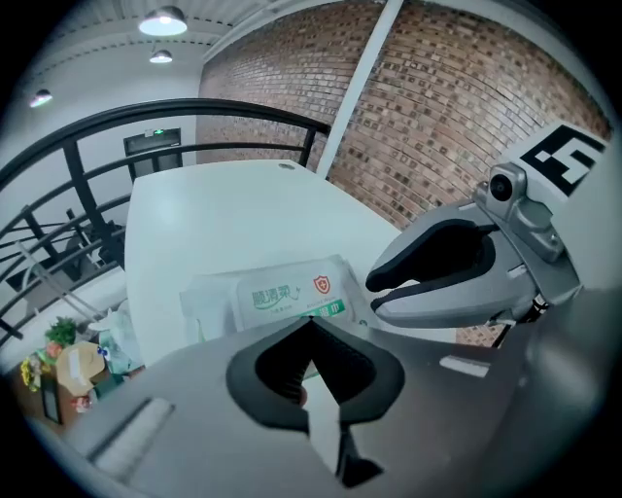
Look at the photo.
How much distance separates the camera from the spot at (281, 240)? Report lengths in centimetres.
26.0
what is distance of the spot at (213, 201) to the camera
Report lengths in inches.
10.8
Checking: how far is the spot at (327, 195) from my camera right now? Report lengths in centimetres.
44.6
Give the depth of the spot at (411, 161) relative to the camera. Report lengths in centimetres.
78.9
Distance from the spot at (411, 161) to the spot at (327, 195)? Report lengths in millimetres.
818
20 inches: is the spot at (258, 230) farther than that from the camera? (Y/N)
N
